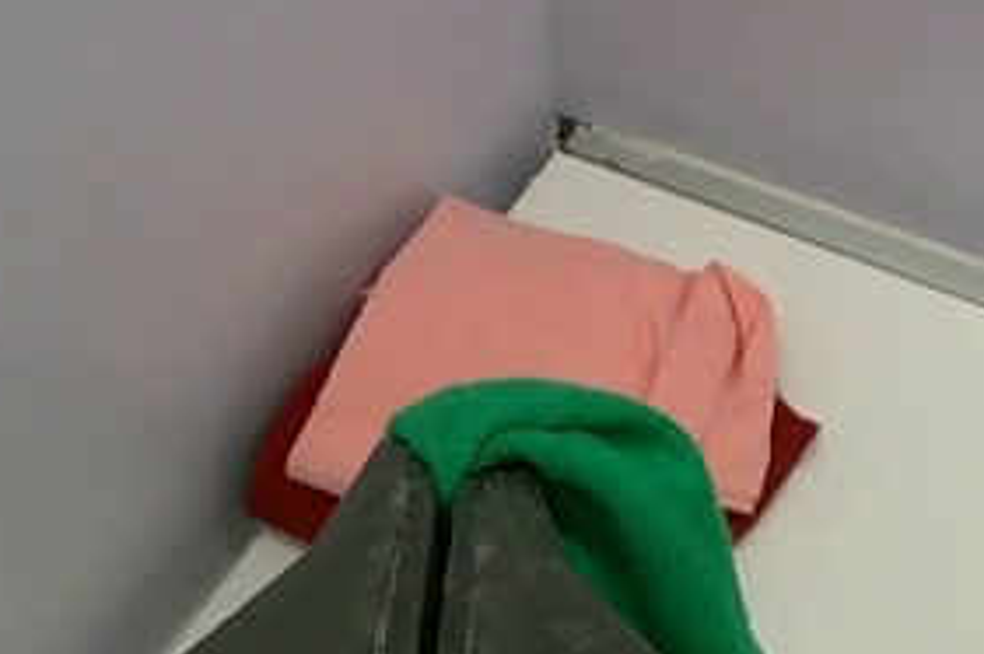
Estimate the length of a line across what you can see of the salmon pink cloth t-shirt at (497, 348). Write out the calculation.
Real size ≈ 23.4 cm
Edges: (346, 342), (777, 361)
Size in the image = √((777 - 346)² + (361 - 342)²) = 431 px
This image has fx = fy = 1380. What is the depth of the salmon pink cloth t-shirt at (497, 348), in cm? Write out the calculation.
Distance = focal length · real size / size in the image = 1380 · 23.4 / 431 = 74.9 cm
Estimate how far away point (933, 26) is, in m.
0.74
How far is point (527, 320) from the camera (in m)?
0.75
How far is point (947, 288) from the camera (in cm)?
82.6
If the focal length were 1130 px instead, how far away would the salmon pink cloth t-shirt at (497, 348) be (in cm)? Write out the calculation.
Distance = focal length · real size / size in the image = 1130 · 23.4 / 431 = 61.4 cm
